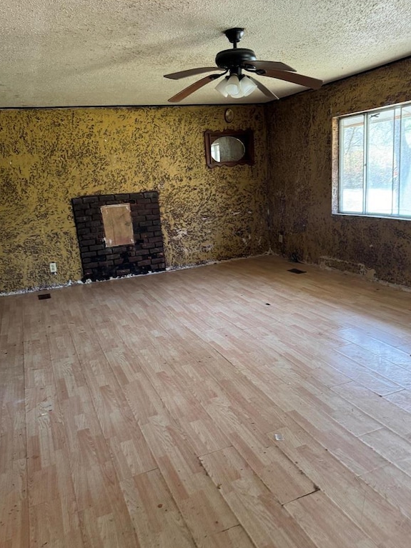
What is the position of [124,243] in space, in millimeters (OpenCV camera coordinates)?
(-1177, -442, 5530)

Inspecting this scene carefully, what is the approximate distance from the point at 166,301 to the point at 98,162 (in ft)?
7.42

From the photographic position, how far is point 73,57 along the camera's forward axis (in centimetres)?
298

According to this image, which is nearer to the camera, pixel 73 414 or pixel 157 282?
pixel 73 414

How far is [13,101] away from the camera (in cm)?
434

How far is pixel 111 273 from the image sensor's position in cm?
554

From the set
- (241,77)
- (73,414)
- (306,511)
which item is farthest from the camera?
(241,77)

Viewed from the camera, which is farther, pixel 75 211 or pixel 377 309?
pixel 75 211

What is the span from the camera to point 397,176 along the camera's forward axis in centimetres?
404

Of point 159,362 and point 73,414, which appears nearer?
point 73,414

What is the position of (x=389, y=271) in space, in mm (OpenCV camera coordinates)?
(2046, -22, 4246)

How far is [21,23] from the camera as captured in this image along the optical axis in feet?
7.50

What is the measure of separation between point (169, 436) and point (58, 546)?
0.72 meters

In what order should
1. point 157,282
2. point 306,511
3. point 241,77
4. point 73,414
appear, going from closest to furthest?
point 306,511 → point 73,414 → point 241,77 → point 157,282

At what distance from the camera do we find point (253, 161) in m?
6.04

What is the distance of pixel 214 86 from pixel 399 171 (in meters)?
2.21

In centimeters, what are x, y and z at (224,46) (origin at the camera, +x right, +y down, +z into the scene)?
(14, -176, 299)

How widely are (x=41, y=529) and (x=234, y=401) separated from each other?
1183 millimetres

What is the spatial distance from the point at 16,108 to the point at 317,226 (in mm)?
4142

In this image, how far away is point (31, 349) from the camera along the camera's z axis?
3.31 metres

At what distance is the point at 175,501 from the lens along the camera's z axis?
1.61 m

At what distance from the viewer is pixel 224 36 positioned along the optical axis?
109 inches

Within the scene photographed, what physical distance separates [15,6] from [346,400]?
286 centimetres
